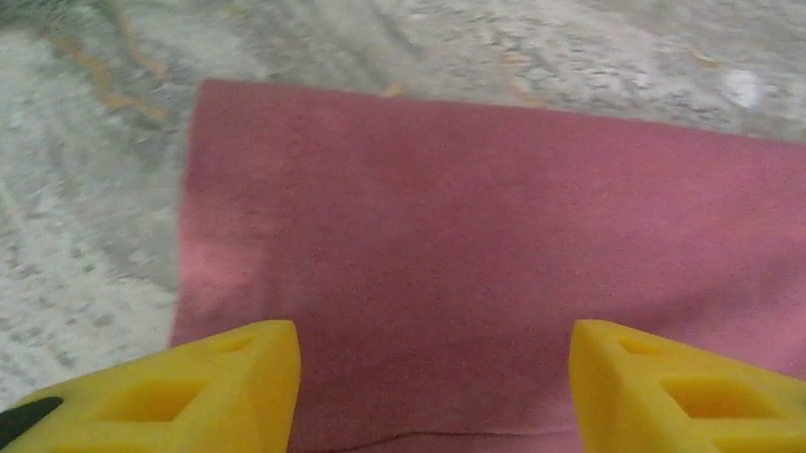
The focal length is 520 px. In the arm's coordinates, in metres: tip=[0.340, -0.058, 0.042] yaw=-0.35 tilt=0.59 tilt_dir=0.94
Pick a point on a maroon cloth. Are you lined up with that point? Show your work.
Maroon cloth: pixel (434, 239)
Where the gripper would land: (415, 324)
Offset right in the image ≈ 0.004 m
Offset up in the image ≈ 0.018 m
Image right, in the arm's axes = (cos(yaw), sin(yaw)) = (cos(-0.35), sin(-0.35)) = (0.939, -0.343)
Image up, in the arm's axes = (-sin(yaw), cos(yaw)) = (0.343, 0.939)
Move = offset right * image right + offset up * image up = 0.004 * (0.939, -0.343) + 0.018 * (0.343, 0.939) = (0.010, 0.016) m
New position = tip + move = (0.340, -0.058) + (0.010, 0.016) = (0.350, -0.042) m
Length of the move = sqrt(0.010^2 + 0.016^2) = 0.019 m
Lined up (within 0.02 m)? 0.019 < 0.02, so yes
